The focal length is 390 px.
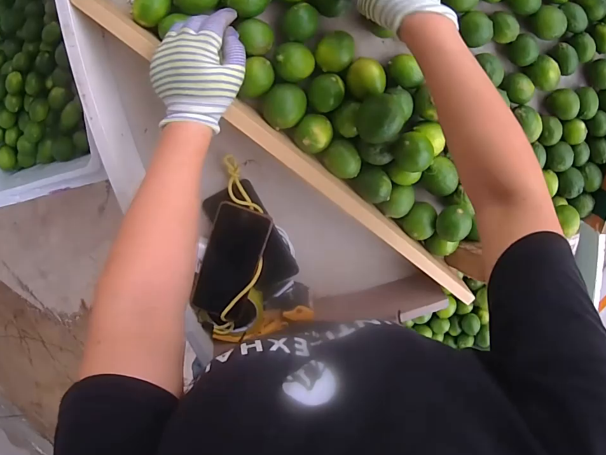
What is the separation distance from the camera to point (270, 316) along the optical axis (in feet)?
2.035

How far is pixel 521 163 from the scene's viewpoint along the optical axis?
0.289 meters

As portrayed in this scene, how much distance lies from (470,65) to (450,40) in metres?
0.030

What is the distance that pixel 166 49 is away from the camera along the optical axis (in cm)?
34.9

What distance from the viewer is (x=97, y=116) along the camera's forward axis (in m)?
0.398

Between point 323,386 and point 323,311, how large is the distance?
55.7cm

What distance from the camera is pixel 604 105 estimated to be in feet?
1.589

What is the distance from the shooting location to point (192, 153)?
35.6 centimetres

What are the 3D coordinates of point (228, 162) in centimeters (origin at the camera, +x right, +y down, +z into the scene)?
(-9.8, -8.5, 50.5)

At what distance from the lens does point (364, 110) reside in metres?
0.450

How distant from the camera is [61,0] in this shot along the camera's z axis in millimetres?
326

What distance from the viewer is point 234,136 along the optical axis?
518mm

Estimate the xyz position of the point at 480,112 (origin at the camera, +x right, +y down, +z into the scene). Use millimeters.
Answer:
(151, -97, 298)

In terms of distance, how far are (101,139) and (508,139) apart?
432 millimetres

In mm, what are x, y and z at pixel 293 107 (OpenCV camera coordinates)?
(-12, -144, 456)
